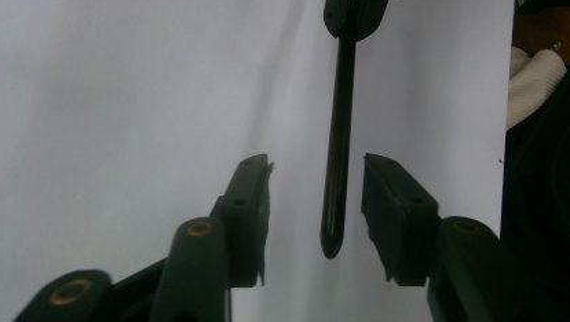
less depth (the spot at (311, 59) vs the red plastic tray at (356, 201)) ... not in frame
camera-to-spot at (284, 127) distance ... 0.166 meters
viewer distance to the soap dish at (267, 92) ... not in this picture
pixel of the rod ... (336, 165)
